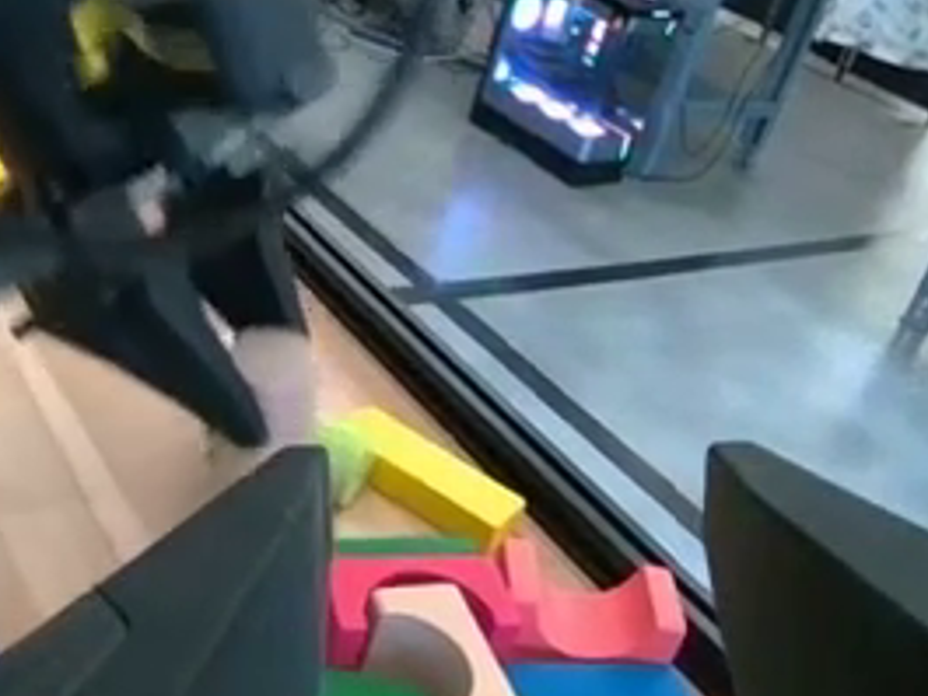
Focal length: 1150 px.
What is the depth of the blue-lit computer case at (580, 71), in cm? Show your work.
Real size ≈ 53.8 cm
Edges: (494, 43), (650, 95)
Apparent size = sqrt((650 - 494)^2 + (95 - 43)^2) = 164 px
Distance = focal length * real size / apparent size = 1150 * 53.8 / 164 = 377.3 cm
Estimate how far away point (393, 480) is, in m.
0.44
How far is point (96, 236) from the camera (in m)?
0.30
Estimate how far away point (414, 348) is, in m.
0.52
